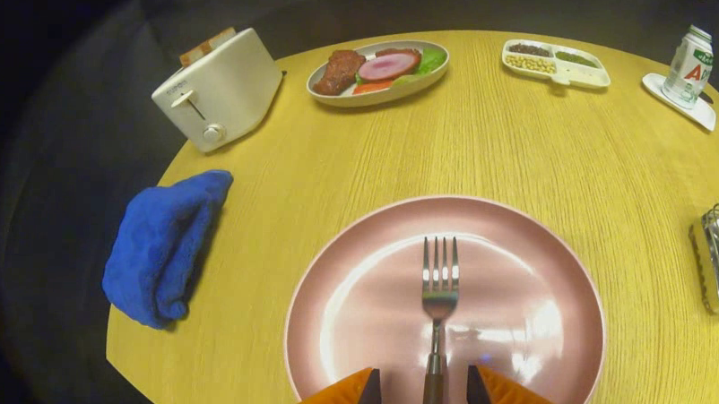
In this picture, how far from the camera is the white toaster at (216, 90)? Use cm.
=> 30.4 cm.
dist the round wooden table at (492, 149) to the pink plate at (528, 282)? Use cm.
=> 14.4 cm.
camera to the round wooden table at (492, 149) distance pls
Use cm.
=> 24.3 cm.
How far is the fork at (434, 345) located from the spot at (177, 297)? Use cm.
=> 24.0 cm.
